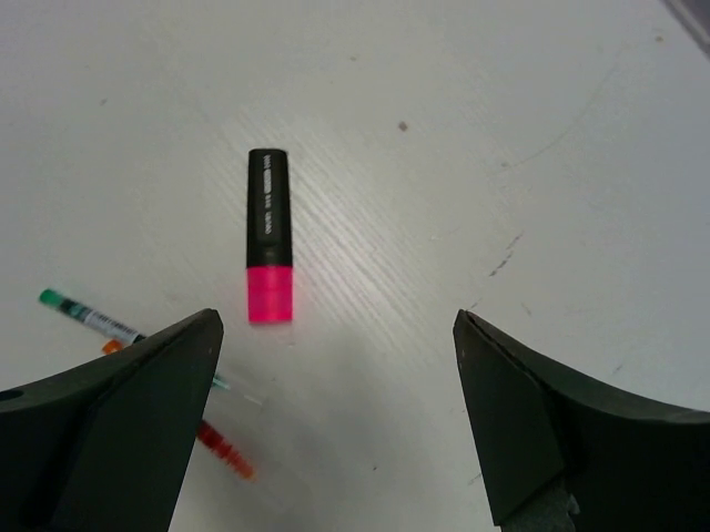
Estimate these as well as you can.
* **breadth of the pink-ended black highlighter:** 0.026 m
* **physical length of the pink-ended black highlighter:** 0.104 m
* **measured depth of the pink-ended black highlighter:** 0.253 m
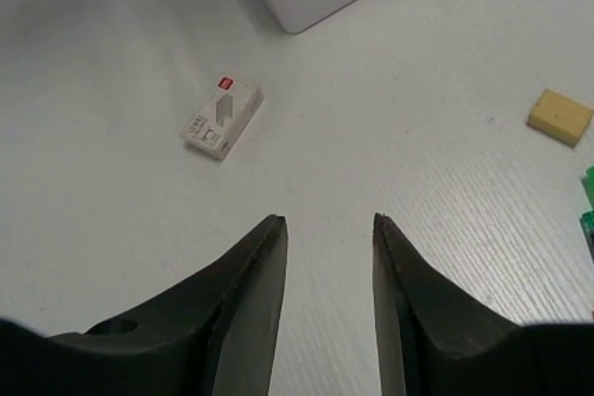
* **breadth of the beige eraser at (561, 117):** 0.032 m
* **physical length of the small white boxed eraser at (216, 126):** 0.055 m
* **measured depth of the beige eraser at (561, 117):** 0.325 m
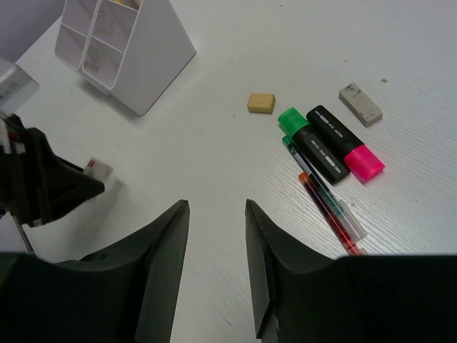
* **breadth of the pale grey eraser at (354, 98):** 0.023 m
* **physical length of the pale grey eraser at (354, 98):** 0.056 m
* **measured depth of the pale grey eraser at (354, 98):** 0.322 m
